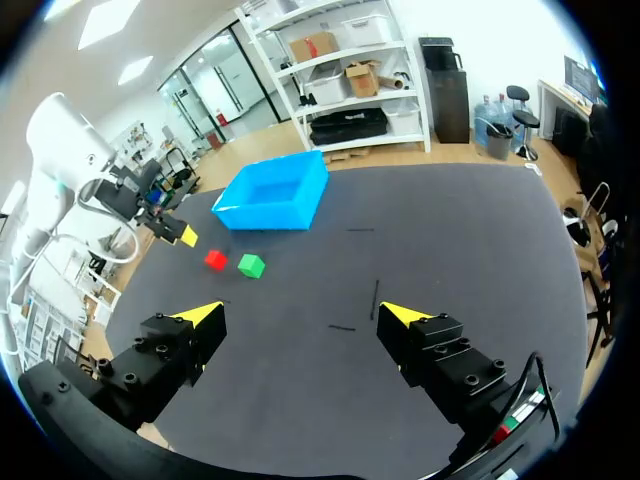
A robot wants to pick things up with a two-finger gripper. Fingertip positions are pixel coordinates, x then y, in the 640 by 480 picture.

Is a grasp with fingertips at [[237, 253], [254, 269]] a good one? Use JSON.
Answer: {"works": false, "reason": "finger_hits_object"}

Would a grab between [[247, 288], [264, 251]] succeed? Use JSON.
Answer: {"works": true}

